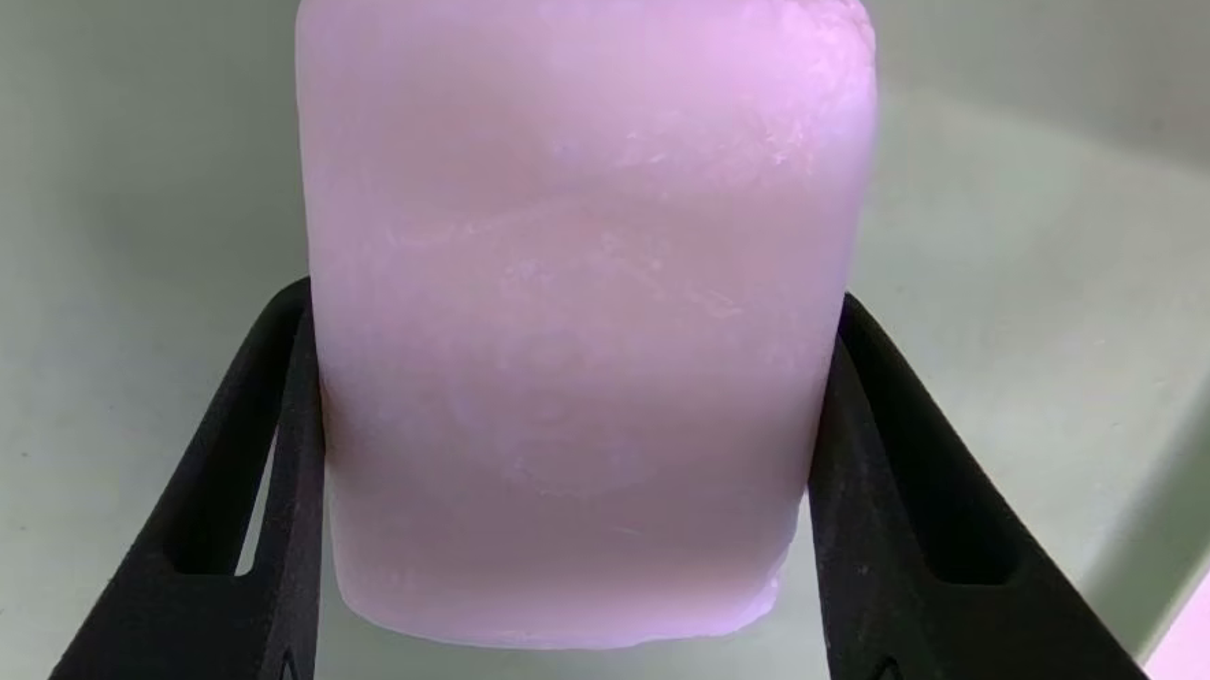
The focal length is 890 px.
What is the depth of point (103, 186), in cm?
14.2
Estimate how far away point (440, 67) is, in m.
0.091
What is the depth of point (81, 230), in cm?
14.5
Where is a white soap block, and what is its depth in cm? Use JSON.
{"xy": [587, 114], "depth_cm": 9.1}
